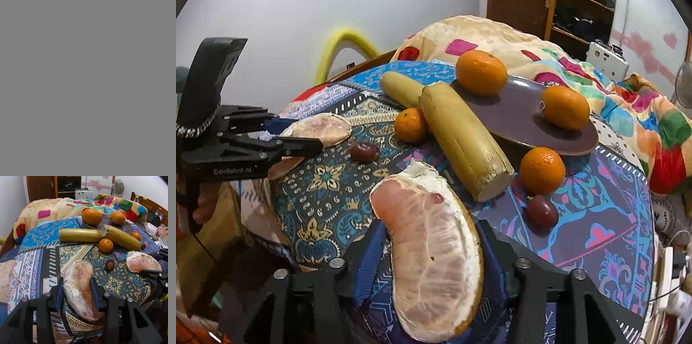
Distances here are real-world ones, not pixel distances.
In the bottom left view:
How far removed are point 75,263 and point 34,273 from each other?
0.284 ft

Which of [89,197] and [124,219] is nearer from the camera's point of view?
[124,219]

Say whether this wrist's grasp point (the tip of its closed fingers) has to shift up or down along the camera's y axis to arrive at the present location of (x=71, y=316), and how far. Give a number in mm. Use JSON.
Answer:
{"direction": "down", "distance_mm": 46}

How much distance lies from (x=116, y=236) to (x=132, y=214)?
0.64 metres

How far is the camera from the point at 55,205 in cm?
53.8

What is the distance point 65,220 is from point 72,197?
6.725ft

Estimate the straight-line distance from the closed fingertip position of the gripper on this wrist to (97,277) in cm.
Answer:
3.5

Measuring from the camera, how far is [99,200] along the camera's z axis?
901mm

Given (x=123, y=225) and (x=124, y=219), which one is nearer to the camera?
(x=124, y=219)

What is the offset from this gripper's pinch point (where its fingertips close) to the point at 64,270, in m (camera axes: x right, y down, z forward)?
(-0.026, -0.014, 0.013)

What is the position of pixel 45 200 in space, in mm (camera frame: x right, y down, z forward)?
(-387, -633, 581)

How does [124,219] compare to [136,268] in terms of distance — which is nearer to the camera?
[136,268]

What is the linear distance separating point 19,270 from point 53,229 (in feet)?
0.58

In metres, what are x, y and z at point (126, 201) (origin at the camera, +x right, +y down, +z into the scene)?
(0.446, -0.584, 0.554)

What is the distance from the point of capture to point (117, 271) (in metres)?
0.15

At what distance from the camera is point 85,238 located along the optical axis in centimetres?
18.6

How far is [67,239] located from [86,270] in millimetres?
98

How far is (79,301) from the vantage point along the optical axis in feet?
0.28

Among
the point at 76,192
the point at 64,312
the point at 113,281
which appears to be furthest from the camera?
the point at 76,192

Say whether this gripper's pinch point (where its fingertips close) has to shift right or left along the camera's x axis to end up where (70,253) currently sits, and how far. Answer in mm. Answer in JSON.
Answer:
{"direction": "left", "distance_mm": 20}

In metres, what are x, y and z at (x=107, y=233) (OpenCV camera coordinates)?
(0.053, -0.059, 0.164)

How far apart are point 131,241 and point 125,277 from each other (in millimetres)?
89

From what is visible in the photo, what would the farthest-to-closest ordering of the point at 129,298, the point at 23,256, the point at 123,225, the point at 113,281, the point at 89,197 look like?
1. the point at 89,197
2. the point at 123,225
3. the point at 23,256
4. the point at 113,281
5. the point at 129,298

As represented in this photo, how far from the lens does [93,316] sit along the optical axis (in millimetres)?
83

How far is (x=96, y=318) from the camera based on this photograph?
0.08m

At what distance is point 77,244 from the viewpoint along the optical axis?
19.4cm

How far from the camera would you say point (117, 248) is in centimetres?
18.9
